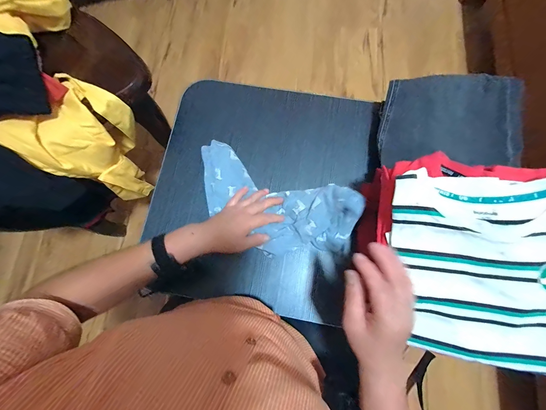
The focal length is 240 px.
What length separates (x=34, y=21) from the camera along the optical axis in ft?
1.410

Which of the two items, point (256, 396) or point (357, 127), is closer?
point (256, 396)

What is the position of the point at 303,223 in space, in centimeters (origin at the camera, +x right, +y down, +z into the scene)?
(5.8, 3.5, 46.0)

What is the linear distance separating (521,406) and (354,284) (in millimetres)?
841

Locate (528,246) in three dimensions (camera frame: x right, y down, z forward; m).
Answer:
(0.322, 0.052, 0.300)

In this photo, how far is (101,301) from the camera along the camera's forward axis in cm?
34.7

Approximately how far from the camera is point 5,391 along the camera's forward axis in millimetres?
178

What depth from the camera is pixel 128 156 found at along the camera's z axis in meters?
0.852

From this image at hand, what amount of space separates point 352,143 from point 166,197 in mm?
418

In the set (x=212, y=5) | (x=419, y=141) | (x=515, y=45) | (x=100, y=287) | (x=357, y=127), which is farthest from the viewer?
(x=212, y=5)

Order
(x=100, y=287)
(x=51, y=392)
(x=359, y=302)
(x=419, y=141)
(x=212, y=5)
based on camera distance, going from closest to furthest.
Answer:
1. (x=51, y=392)
2. (x=359, y=302)
3. (x=100, y=287)
4. (x=419, y=141)
5. (x=212, y=5)

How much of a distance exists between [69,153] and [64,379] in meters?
0.386

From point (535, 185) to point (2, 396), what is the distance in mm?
554

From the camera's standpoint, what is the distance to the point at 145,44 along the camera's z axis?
3.222 feet

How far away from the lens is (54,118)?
0.401 m

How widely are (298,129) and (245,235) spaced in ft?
0.873

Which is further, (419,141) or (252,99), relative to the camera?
(252,99)

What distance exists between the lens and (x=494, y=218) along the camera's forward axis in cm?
29.7

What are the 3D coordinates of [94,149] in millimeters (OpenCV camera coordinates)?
(-335, -105, 446)

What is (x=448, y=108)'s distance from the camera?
1.458 feet

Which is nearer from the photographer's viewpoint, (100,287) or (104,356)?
(104,356)

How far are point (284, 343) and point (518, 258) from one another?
0.321 m

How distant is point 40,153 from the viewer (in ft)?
1.371
